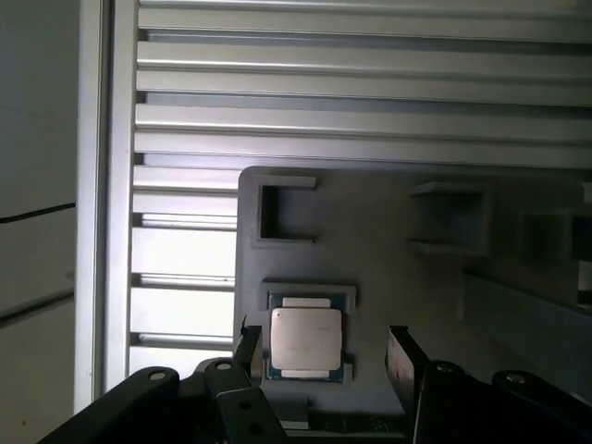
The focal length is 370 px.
Can the hand, opened 8 cm, get around the small square silvery-grey cpu? (yes/no)
Yes.
